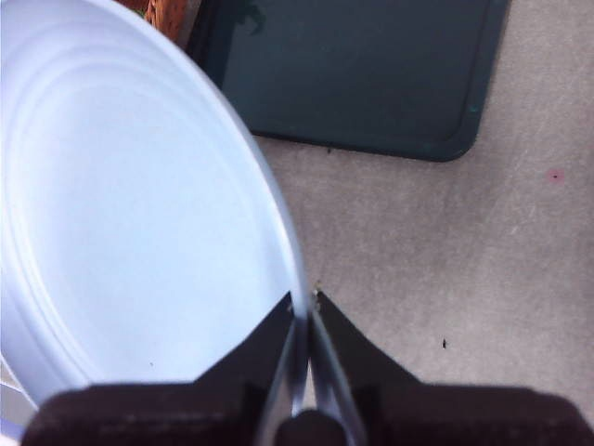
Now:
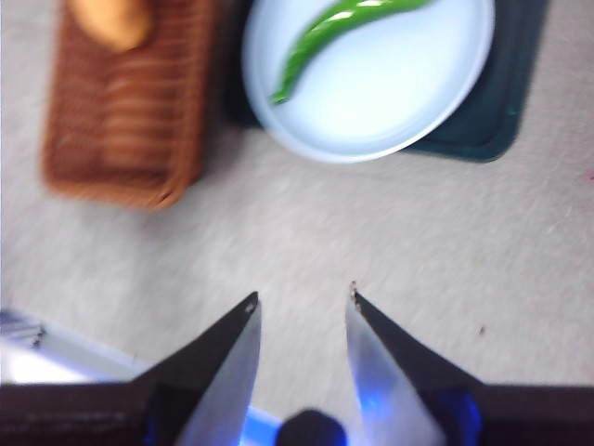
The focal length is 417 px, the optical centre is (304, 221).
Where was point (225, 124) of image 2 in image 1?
hidden
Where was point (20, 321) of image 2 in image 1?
out of view
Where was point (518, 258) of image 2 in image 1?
[481, 262]
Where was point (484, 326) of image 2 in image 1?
[446, 338]
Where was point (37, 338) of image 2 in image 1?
out of view
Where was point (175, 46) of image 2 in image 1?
hidden
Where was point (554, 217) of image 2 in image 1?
[518, 218]
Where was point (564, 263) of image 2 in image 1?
[530, 266]
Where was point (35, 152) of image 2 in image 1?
out of view
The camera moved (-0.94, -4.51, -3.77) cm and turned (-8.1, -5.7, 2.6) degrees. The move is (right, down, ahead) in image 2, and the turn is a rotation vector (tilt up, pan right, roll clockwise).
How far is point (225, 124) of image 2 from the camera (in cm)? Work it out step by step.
In image 1: hidden, so can't triangulate
Estimated depth: about 41.9 cm
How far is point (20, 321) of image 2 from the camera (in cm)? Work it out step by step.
In image 1: out of view, so can't triangulate
Estimated depth: about 53.4 cm
